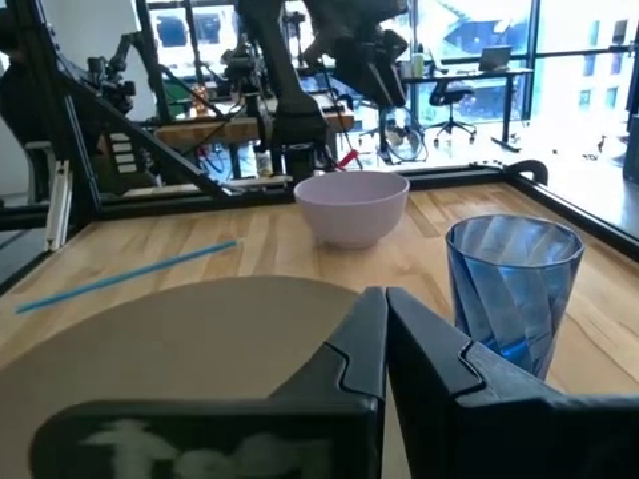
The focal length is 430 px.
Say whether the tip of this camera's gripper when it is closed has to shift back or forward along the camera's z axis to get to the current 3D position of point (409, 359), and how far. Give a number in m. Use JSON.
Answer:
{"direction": "back", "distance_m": 0.026}

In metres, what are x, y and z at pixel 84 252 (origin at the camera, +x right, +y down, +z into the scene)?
(-0.330, 0.018, 0.635)

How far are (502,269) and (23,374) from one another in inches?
15.78

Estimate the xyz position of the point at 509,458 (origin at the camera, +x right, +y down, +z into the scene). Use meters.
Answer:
(0.021, 0.024, 0.045)

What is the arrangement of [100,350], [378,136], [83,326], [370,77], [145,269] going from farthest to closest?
[378,136]
[145,269]
[370,77]
[83,326]
[100,350]

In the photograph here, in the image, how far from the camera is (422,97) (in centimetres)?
393.3

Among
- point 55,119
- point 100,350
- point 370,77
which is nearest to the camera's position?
point 100,350

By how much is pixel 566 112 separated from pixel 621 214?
6.610 ft

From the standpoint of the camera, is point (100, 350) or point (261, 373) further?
point (100, 350)

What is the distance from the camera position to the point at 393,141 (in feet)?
12.56

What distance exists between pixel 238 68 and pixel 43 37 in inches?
43.74

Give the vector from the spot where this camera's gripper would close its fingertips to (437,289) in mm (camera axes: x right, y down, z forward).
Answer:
(105, 34, 341)

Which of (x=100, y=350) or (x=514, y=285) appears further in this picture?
(x=100, y=350)

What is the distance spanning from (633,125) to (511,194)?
3.14 m

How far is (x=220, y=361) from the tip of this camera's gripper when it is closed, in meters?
0.30

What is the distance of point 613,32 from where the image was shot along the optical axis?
374.9 cm

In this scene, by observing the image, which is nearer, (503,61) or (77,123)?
(77,123)

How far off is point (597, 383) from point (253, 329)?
11.45 inches

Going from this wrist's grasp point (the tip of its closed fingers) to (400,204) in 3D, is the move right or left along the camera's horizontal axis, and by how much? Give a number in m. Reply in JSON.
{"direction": "right", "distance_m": 0.080}

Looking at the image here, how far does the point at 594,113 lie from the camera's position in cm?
400.5

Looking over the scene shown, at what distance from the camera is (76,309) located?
0.49m

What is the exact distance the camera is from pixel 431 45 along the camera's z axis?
3.93 meters

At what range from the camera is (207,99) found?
1898mm

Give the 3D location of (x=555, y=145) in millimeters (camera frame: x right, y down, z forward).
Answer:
(2222, -884, 3911)

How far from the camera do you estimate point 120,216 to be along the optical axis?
2.461 ft

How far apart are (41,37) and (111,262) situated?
33.5cm

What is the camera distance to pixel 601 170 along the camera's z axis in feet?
10.79
